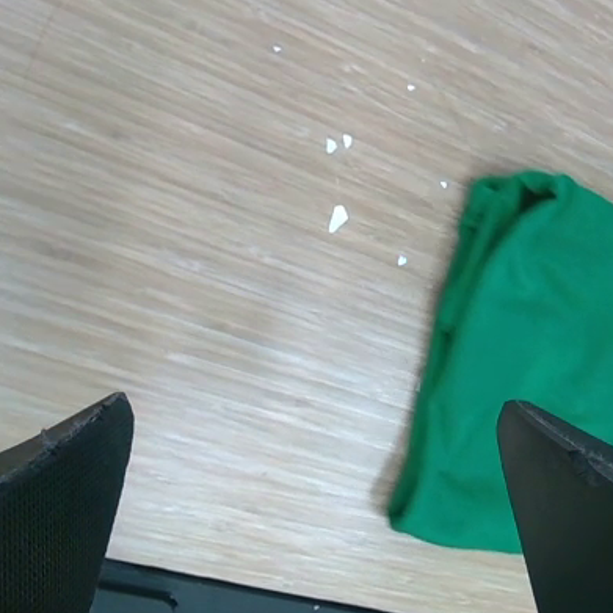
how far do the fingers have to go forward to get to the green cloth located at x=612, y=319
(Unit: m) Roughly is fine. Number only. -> 0.18
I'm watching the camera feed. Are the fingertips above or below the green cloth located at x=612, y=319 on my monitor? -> below
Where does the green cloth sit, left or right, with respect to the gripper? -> right
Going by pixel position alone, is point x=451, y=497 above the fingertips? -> no
